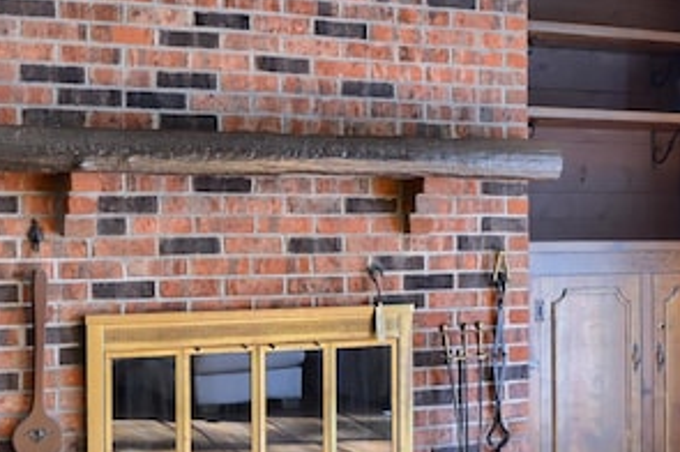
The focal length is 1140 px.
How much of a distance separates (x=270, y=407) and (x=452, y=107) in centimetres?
124

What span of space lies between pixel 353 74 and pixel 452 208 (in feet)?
1.96

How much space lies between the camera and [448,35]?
4.09 metres

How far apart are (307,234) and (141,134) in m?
0.71

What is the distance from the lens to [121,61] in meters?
3.61

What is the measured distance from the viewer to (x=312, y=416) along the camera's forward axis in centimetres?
381

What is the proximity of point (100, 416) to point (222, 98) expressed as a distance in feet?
3.58

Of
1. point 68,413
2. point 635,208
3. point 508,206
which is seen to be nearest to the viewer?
point 68,413

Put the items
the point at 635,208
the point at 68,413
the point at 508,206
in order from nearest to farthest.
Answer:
the point at 68,413 → the point at 508,206 → the point at 635,208

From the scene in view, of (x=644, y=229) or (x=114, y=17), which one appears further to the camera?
(x=644, y=229)

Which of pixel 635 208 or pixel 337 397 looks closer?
pixel 337 397

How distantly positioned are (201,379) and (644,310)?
1813 millimetres

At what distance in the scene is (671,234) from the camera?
4.99 metres

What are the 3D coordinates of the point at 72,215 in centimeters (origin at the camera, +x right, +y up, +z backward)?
(-83, 3, -351)

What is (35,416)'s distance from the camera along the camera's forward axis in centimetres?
344

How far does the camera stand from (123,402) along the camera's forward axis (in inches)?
140

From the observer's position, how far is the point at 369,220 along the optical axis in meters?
3.95

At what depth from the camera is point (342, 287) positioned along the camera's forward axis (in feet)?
12.8

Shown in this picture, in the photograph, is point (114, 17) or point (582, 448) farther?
point (582, 448)

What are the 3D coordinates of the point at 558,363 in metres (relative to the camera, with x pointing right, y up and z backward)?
(0.82, -0.51, -4.31)

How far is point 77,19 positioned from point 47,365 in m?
1.08

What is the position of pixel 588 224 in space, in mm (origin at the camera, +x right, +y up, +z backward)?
(1042, 6, -4807)

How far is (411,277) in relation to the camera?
158 inches
